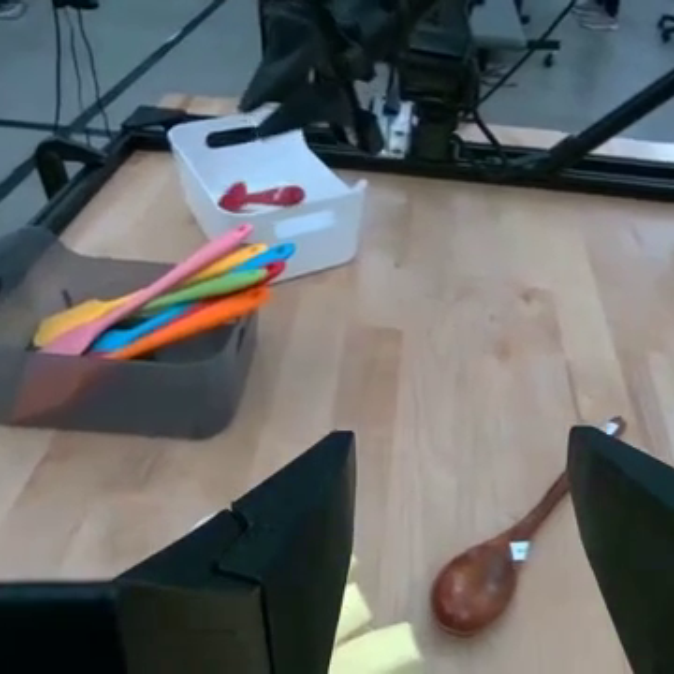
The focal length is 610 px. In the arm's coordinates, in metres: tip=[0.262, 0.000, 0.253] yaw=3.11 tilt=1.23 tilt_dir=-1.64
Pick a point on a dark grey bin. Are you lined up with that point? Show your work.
Dark grey bin: at (79, 384)
Spot straight below the gripper: below the picture
Gap right in the picture ≈ -0.199 m
Gap up in the picture ≈ 0.205 m
Picture right, in the arm's axes = (cos(yaw), sin(yaw)) = (cos(3.11), sin(3.11)) = (-1.000, 0.032)
Picture up, in the arm's axes = (-sin(yaw), cos(yaw)) = (-0.032, -1.000)
Move = gap right × picture right + gap up × picture up = -0.199 × (-1.000, 0.032) + 0.205 × (-0.032, -1.000) = (0.192, -0.211) m
New position = tip + move = (0.262, 0.000) + (0.192, -0.211) = (0.454, -0.211) m
Distance to move = √(0.192² + (-0.211)²) = 0.285 m
Lined up (within 0.02 m)? 0.285 ≥ 0.02, so no
